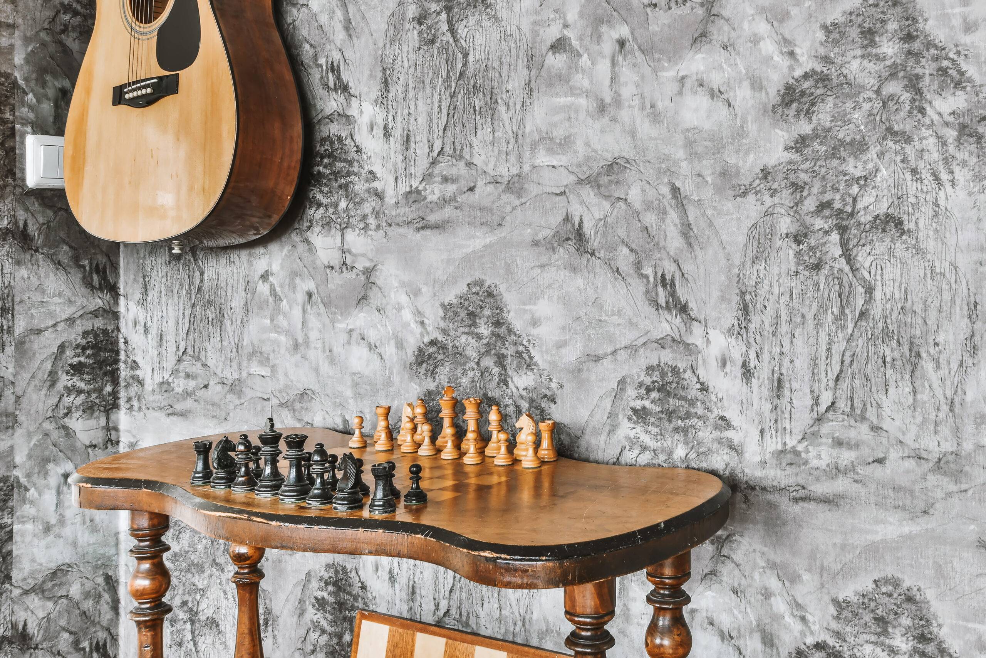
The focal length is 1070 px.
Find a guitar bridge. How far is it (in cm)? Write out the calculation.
Position in the image: (145, 91)
Edges: (113, 99), (178, 82)
Size in pixels = sqrt((178 - 113)^2 + (99 - 82)^2) = 67 px
Real size: about 10.5 cm
Depth = focal length * real size / size in pixels = 1070 * 10.5 / 67 = 167.7 cm
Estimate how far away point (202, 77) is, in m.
1.643
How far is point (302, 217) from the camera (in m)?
1.815
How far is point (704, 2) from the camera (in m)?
1.423
